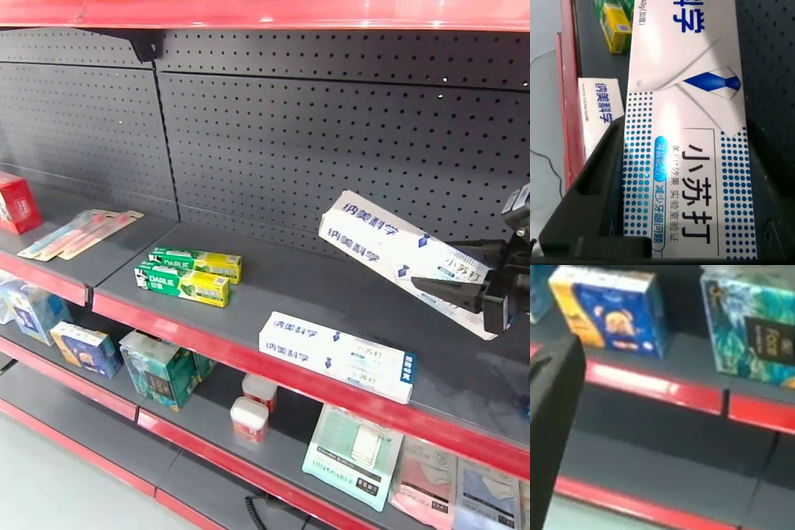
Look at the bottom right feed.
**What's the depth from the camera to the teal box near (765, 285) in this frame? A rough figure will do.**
In camera coordinates, the teal box near (765, 285) has a depth of 26 inches.

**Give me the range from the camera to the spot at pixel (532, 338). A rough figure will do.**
The depth of the spot at pixel (532, 338) is 37 inches.

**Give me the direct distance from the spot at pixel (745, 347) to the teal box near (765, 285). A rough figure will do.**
The segment joining the spot at pixel (745, 347) and the teal box near (765, 285) has a length of 5 inches.

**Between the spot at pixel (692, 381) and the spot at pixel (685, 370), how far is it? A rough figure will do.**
distance from the spot at pixel (685, 370) to the spot at pixel (692, 381) is roughly 1 inch

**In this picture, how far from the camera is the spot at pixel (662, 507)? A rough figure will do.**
In this image, the depth of the spot at pixel (662, 507) is roughly 42 inches.

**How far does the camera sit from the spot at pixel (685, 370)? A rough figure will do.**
From the lens, the spot at pixel (685, 370) is about 33 inches away.

